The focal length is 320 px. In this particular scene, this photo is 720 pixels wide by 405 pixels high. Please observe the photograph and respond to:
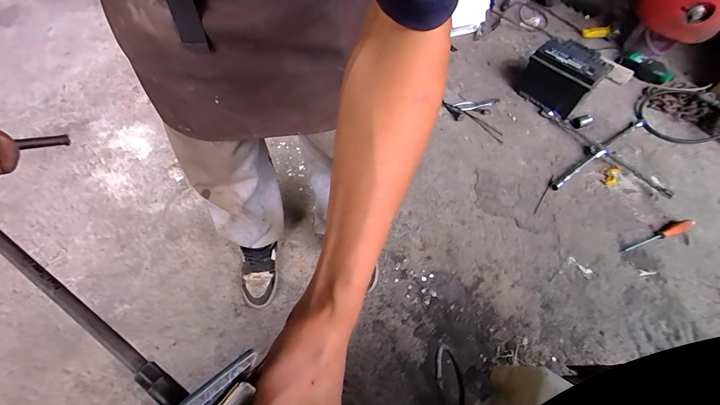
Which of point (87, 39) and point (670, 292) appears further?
point (87, 39)

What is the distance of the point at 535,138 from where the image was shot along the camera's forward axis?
128.2 cm

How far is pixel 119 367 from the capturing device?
850 mm

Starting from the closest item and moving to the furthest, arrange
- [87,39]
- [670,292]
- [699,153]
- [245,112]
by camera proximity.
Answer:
[245,112]
[670,292]
[699,153]
[87,39]

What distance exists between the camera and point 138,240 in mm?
1071

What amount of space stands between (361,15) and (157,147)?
45.18 inches

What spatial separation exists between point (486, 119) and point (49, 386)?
1.69 metres

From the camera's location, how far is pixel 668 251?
956mm

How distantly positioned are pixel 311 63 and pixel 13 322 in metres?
1.20

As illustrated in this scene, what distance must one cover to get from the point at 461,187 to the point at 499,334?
0.49 m

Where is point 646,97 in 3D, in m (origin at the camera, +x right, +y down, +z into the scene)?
(1.209, -0.444, 1.336)

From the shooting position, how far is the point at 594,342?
86.8cm

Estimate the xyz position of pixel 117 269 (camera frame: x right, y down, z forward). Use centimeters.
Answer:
(-78.5, 21.6, 102.3)

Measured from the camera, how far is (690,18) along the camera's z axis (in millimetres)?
1141

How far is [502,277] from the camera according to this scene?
974 mm

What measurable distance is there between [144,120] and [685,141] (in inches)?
82.55

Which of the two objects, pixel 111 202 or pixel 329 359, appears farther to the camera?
pixel 111 202

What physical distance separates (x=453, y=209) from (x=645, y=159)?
2.507 feet

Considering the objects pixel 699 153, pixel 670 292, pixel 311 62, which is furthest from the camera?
pixel 699 153

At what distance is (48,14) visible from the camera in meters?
1.73

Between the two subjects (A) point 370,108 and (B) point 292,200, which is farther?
(B) point 292,200

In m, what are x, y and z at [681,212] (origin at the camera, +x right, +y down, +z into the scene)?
(1.023, 0.033, 1.006)

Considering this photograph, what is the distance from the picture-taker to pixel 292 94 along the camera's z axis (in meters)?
0.50
